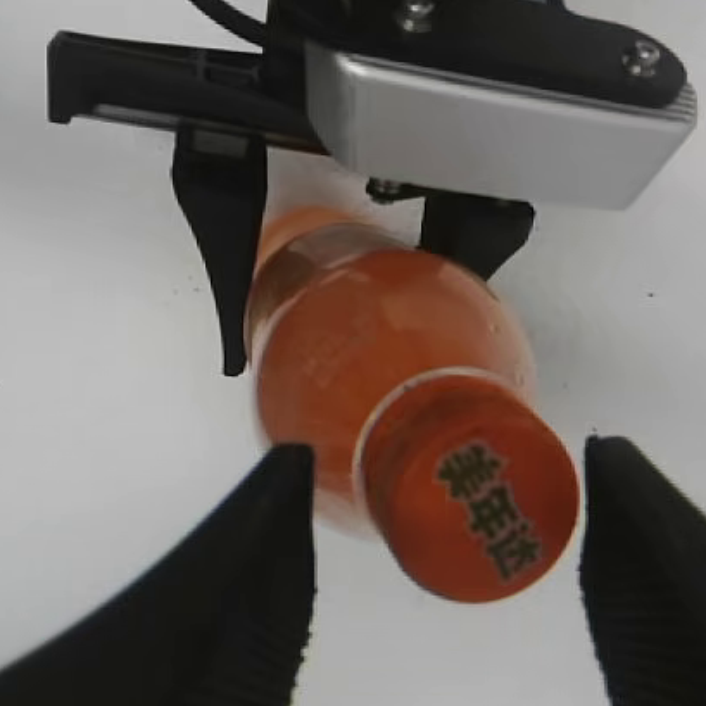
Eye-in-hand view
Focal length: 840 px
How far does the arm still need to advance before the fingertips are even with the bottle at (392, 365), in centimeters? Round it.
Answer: ~2 cm
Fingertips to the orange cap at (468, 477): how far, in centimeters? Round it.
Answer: ~1 cm
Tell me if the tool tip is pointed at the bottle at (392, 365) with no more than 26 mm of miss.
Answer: yes
